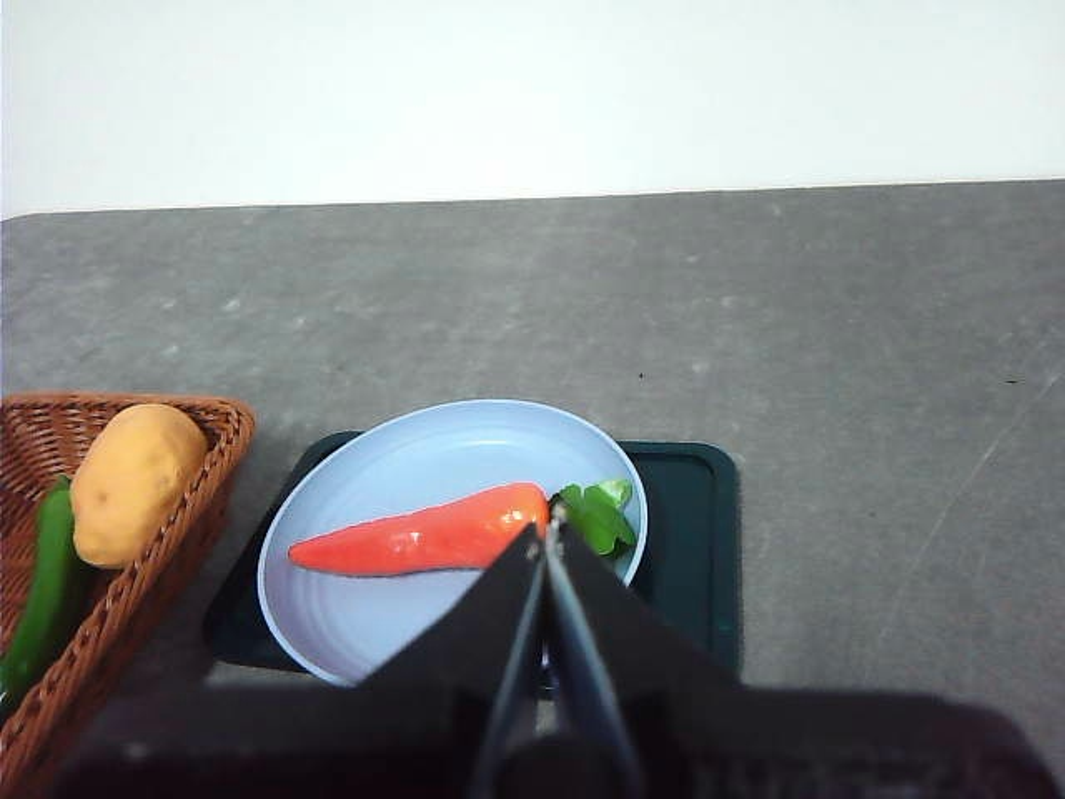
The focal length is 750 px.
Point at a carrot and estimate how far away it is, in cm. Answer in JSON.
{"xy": [418, 533], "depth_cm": 38.1}
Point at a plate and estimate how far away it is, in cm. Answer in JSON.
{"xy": [418, 451], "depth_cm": 45.9}
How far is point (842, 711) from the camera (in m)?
0.056
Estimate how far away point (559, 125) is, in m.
0.725
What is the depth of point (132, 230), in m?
0.843
